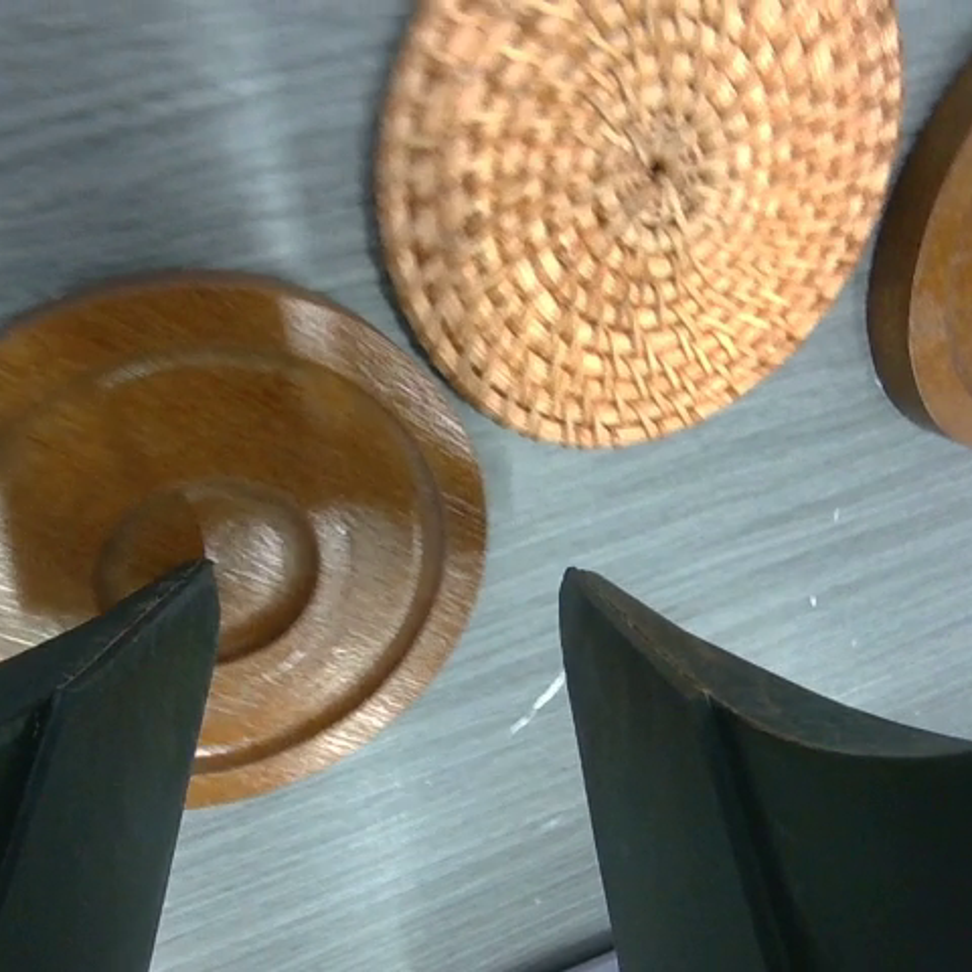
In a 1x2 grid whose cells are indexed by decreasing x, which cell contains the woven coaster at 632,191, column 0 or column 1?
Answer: column 0
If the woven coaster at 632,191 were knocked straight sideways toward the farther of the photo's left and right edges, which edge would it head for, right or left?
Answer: left
